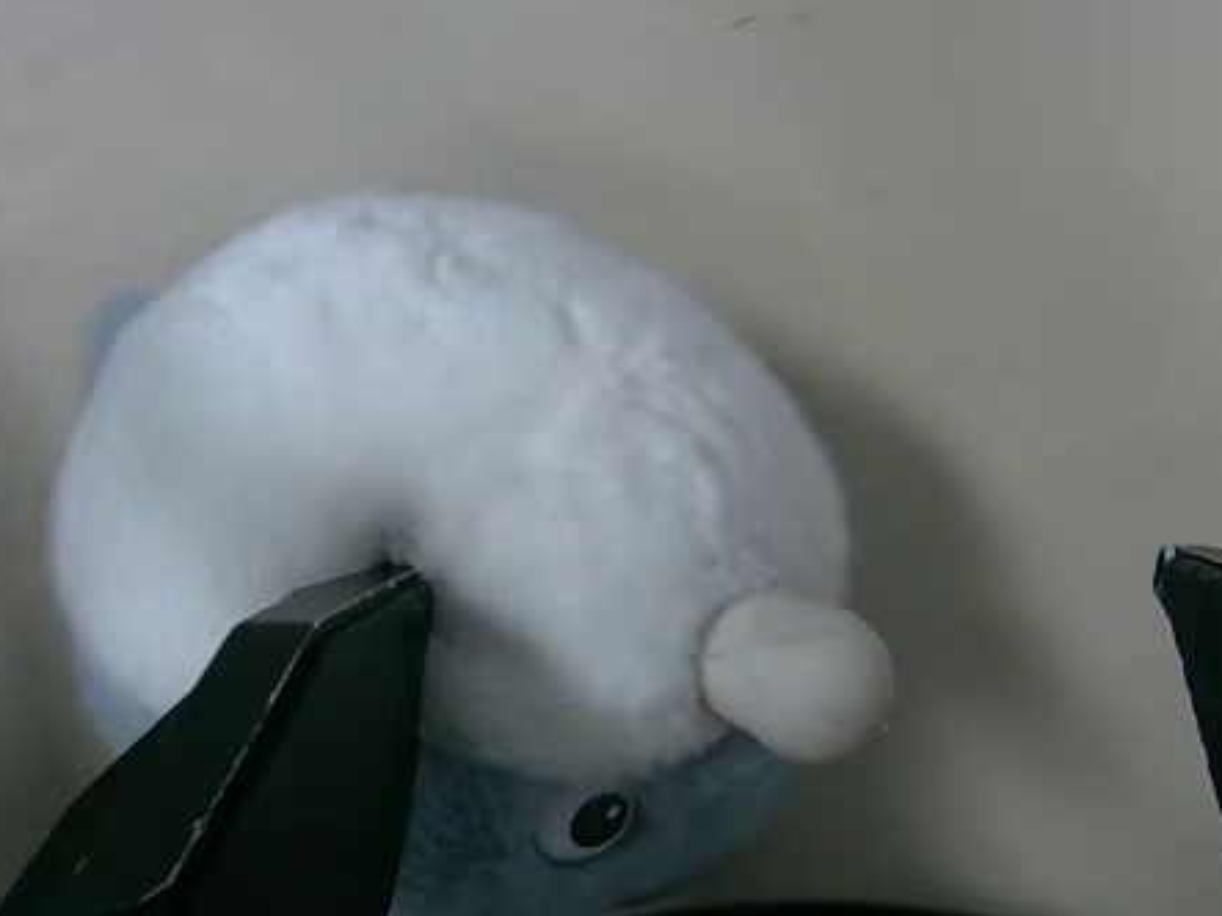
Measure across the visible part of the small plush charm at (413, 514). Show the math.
Real size ≈ 8.1 cm
Edges: (238, 241), (655, 891)
Apparent size = √((655 - 238)² + (891 - 241)²) = 772 px
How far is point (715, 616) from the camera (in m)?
0.093
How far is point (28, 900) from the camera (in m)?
0.058
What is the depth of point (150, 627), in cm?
10.1
